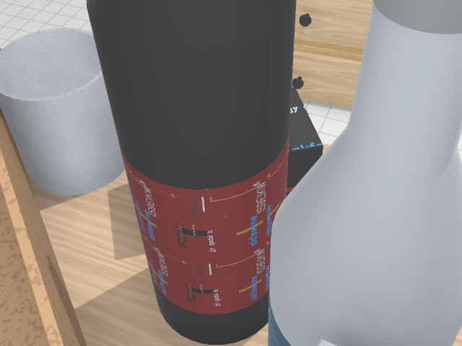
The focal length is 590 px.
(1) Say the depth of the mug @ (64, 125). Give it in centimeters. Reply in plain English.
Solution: The mug @ (64, 125) sits 42.9 centimetres from the camera.
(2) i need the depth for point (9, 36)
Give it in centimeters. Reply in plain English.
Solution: Point (9, 36) has a depth from the camera of 172.3 centimetres.
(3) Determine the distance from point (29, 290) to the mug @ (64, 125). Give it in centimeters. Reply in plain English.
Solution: In the real scene, point (29, 290) and the mug @ (64, 125) are separated by 12.0 centimetres, point to point.
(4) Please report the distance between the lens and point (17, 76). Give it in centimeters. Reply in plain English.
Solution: Along the camera's viewing axis, point (17, 76) is 47.4 centimetres out.
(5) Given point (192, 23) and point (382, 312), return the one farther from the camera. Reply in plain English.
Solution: Depth comparison of point (192, 23) and point (382, 312): the farther is point (192, 23).
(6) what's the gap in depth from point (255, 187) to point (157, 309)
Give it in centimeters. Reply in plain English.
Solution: Measured from the camera, point (157, 309) sits behind point (255, 187) by 12.2 centimetres.
